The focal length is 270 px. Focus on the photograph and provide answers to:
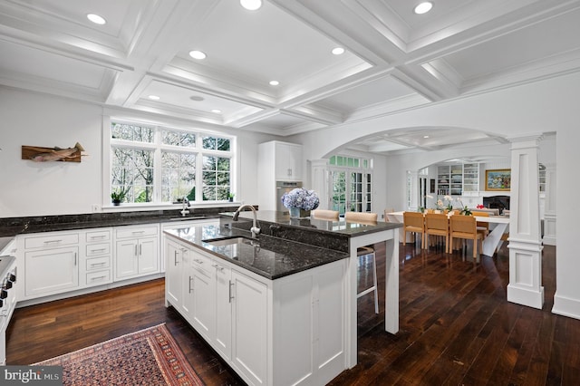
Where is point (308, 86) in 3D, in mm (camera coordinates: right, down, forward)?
(235, -1348, 3457)

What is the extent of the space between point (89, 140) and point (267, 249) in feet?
11.3

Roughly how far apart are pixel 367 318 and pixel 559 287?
84.7 inches

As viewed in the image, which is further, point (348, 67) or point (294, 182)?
point (294, 182)

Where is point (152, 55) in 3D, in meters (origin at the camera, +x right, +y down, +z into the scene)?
(-1.29, -1.29, 2.56)

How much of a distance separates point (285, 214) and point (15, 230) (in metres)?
3.20

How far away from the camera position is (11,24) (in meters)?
2.12

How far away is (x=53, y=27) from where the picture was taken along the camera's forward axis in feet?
7.46

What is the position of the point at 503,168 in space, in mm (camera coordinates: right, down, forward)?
(7834, -882, 10023)

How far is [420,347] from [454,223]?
3833mm

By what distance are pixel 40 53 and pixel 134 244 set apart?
8.08 ft

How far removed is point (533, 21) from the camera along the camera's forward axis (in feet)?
6.57

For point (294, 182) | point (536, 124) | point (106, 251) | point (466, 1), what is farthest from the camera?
point (294, 182)

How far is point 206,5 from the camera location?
1.88m

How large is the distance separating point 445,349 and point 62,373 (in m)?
3.01

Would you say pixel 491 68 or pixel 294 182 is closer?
pixel 491 68

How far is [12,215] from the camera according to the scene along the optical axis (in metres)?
3.47

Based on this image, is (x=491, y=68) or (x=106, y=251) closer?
(x=491, y=68)

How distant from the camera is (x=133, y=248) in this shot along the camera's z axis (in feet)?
12.8

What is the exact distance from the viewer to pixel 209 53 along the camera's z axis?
2.81m

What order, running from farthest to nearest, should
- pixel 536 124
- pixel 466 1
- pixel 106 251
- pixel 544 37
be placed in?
pixel 106 251, pixel 536 124, pixel 544 37, pixel 466 1

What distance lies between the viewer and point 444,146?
8219 millimetres

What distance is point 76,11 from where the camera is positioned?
217 cm
